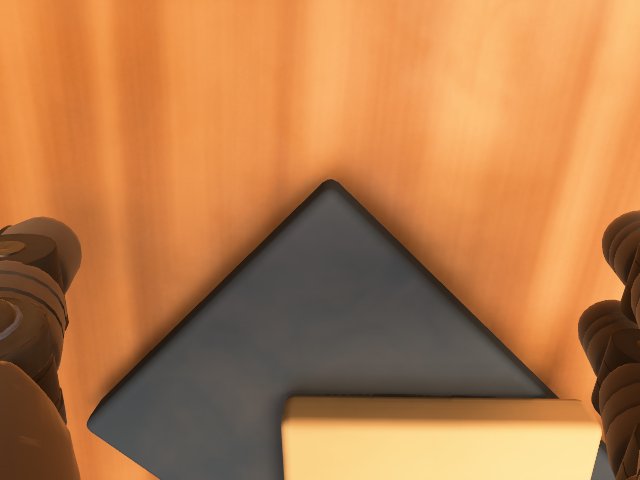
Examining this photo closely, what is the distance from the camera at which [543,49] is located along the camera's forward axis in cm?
19.4

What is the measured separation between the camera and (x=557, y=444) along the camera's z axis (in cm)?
20.9

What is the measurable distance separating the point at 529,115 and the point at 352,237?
0.090 m

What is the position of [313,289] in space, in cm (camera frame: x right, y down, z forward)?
(-0.3, 2.2, 21.1)

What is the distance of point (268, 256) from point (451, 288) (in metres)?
0.091

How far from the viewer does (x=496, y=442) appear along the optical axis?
210 millimetres

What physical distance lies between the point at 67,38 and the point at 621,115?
0.759 feet

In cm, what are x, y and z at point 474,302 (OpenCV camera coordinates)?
(7.5, 3.1, 23.7)

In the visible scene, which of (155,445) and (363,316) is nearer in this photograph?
(363,316)

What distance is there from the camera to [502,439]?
209 millimetres

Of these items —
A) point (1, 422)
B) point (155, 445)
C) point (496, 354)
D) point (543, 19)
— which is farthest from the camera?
point (155, 445)

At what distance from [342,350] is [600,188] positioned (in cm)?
13.5

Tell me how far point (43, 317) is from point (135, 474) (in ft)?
0.779

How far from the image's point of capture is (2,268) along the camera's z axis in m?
0.112

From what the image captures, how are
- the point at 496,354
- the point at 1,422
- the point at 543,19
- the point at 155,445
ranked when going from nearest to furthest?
the point at 1,422 → the point at 543,19 → the point at 496,354 → the point at 155,445

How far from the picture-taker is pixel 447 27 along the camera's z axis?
19.2 cm

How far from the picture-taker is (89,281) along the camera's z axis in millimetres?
241

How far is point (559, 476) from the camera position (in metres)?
0.216

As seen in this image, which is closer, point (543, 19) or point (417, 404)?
point (543, 19)

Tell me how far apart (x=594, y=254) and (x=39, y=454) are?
23.0 cm

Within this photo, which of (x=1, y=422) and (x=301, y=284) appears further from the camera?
(x=301, y=284)

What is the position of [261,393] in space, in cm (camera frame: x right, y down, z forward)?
(-2.8, 7.4, 23.3)

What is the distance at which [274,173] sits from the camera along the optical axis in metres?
0.217
